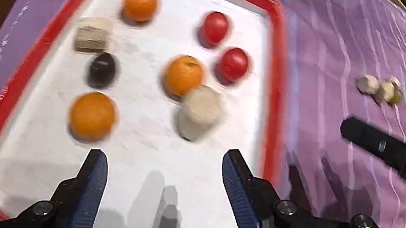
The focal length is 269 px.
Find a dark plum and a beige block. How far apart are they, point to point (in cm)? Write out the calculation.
Dark plum: pixel (102, 70), depth ≈ 20.6 cm
Beige block: pixel (93, 35), depth ≈ 21.8 cm
Gap in the image plane ≈ 3.2 cm
Depth gap = 21.8 - 20.6 = 1.2 cm
Total distance = √(gap in the image plane² + depth gap²) = √(3.2² + 1.2²) = 3.4 cm
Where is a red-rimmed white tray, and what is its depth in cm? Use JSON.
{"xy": [277, 71], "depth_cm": 23.9}
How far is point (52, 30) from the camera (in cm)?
21.2
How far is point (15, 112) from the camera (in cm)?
18.6
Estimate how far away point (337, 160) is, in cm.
22.7
